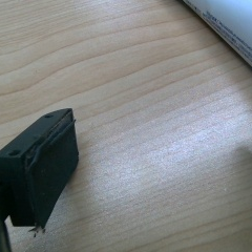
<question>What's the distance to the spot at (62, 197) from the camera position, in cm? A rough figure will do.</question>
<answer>Approximately 10 cm.</answer>
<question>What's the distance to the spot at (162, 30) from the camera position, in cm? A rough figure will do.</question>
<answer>Approximately 13 cm.</answer>
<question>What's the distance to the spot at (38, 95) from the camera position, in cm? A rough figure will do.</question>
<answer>Approximately 12 cm.</answer>
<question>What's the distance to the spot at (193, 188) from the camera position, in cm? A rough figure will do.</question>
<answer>Approximately 10 cm.</answer>
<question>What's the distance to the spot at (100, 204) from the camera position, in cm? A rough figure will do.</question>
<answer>Approximately 10 cm.</answer>
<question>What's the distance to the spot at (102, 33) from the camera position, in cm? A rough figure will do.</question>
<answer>Approximately 14 cm.</answer>
